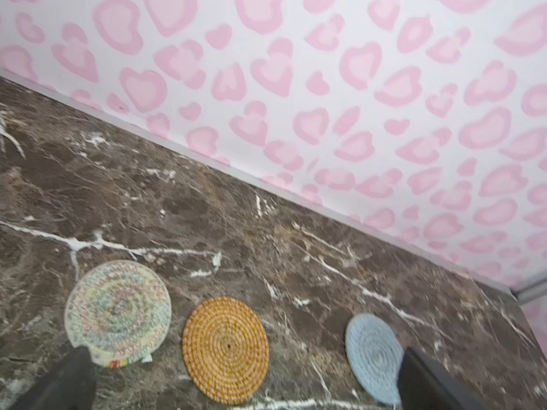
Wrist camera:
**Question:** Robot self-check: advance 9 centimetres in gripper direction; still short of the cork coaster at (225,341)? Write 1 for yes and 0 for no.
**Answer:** 1

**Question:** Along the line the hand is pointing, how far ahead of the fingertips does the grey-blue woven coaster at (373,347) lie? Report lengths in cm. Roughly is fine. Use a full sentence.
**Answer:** The forward distance from the fingertips along the gripper's pointing direction to the grey-blue woven coaster at (373,347) is 25 centimetres.

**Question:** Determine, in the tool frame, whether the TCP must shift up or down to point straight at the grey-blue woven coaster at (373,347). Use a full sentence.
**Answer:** In the gripper's frame, pointing straight at the grey-blue woven coaster at (373,347) requires the gripper to move down.

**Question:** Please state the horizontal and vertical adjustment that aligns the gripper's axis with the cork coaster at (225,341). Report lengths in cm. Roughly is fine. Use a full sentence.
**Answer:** To center the cork coaster at (225,341) on the tool axis, the gripper moves 2 centimetres to the left and 24 centimetres down.

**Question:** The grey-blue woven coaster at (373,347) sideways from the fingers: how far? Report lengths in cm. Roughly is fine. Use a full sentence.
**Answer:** The left/right gap between the gripper fingers and the grey-blue woven coaster at (373,347) measures 19 centimetres to the right.

